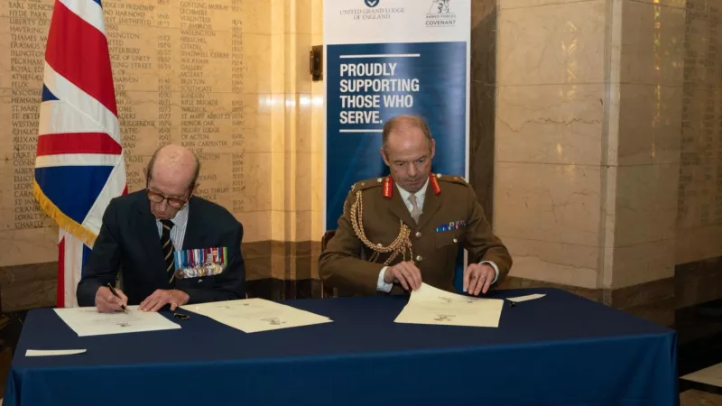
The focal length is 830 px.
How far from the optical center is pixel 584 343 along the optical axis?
94.2 inches

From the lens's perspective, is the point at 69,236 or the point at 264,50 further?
the point at 264,50

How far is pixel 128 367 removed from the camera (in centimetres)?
204

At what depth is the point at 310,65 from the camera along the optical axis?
612cm

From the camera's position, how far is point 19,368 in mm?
1993

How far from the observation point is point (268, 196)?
6.25 metres

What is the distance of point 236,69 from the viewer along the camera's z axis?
5.99 metres

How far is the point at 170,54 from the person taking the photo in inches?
222

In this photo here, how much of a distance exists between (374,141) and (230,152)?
1673mm

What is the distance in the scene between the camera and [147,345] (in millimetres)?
2227

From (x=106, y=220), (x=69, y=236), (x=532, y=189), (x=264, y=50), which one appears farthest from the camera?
(x=264, y=50)

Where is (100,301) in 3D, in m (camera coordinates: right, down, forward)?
(-0.81, 0.31, 2.57)

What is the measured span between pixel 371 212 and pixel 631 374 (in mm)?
1211

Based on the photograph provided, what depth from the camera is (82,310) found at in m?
2.63

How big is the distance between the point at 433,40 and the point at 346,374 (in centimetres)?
274

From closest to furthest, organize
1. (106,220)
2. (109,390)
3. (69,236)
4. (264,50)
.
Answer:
(109,390) < (106,220) < (69,236) < (264,50)

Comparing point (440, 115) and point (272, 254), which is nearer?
point (440, 115)

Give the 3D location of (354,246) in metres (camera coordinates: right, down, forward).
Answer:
(-0.03, 0.17, 3.25)

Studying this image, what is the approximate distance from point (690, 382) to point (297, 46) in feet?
11.4

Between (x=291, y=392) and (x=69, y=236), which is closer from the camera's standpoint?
(x=291, y=392)

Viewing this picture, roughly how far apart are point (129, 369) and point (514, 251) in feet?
10.9

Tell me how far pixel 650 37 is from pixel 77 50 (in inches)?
122

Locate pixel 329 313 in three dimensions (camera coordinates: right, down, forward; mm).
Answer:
(-101, 358, 2676)
